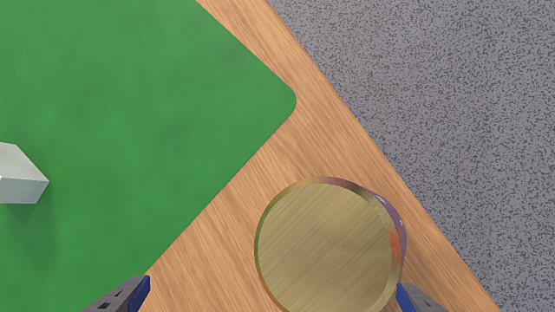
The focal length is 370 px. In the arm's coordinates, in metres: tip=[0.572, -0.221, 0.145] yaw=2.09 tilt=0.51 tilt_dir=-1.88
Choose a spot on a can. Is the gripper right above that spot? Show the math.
Can: at (329, 247)
Where the gripper would land: (320, 261)
Gap right in the picture ≈ 0.005 m
Gap up in the picture ≈ 0.006 m
Picture right, in the arm's axes = (cos(yaw), sin(yaw)) = (cos(2.09), sin(2.09)) = (-0.496, 0.868)
Picture up, in the arm's axes = (-sin(yaw), cos(yaw)) = (-0.868, -0.496)
Move = gap right × picture right + gap up × picture up = 0.005 × (-0.496, 0.868) + 0.006 × (-0.868, -0.496) = (-0.008, 0.001) m
New position = tip + move = (0.572, -0.221) + (-0.008, 0.001) = (0.564, -0.220) m
Length of the move = √((-0.008)² + 0.001²) = 0.008 m
Lined up (within 0.02 m)? 0.008 < 0.02, so yes
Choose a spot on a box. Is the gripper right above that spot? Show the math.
Box: at (19, 177)
Where the gripper would land: (320, 261)
Gap right in the picture ≈ -0.327 m
Gap up in the picture ≈ 0.047 m
Picture right, in the arm's axes = (cos(yaw), sin(yaw)) = (cos(2.09), sin(2.09)) = (-0.496, 0.868)
Picture up, in the arm's axes = (-sin(yaw), cos(yaw)) = (-0.868, -0.496)
Move = gap right × picture right + gap up × picture up = -0.327 × (-0.496, 0.868) + 0.047 × (-0.868, -0.496) = (0.121, -0.307) m
New position = tip + move = (0.572, -0.221) + (0.121, -0.307) = (0.693, -0.528) m
Length of the move = √(0.121² + (-0.307)²) = 0.330 m
Lined up (within 0.02 m)? 0.330 ≥ 0.02, so no
